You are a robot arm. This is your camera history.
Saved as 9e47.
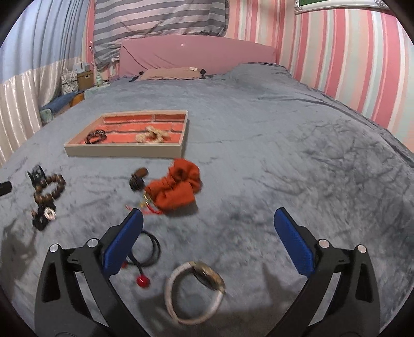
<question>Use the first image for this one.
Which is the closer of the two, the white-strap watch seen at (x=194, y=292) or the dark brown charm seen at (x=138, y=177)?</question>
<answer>the white-strap watch</answer>
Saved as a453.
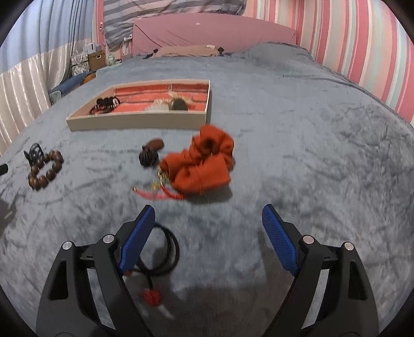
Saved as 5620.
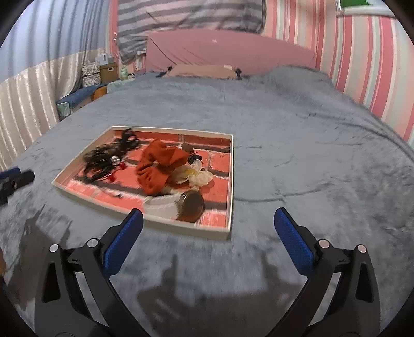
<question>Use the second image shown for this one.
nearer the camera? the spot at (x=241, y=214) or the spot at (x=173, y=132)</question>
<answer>the spot at (x=241, y=214)</answer>
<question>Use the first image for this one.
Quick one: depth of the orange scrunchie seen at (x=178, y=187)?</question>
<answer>0.222 m</answer>
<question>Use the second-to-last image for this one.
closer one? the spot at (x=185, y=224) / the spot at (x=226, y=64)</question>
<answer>the spot at (x=185, y=224)</answer>
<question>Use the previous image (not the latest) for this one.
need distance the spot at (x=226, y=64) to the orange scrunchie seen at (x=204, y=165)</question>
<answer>0.977 m</answer>
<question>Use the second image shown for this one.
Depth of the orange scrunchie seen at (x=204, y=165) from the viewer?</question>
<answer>0.154 m</answer>
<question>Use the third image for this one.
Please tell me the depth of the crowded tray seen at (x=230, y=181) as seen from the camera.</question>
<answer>0.238 m</answer>
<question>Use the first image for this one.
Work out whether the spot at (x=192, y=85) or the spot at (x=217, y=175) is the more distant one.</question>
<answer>the spot at (x=192, y=85)</answer>
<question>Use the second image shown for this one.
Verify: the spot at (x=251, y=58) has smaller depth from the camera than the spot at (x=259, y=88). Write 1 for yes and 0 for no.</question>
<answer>0</answer>
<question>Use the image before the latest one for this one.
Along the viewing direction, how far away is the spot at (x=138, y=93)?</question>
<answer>0.432 m</answer>
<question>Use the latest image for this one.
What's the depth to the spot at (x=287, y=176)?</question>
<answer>0.300 m</answer>
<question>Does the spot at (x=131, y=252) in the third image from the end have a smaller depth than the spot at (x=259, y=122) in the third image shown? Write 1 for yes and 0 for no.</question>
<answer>1</answer>
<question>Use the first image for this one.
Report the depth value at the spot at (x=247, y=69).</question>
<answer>1.375 m</answer>
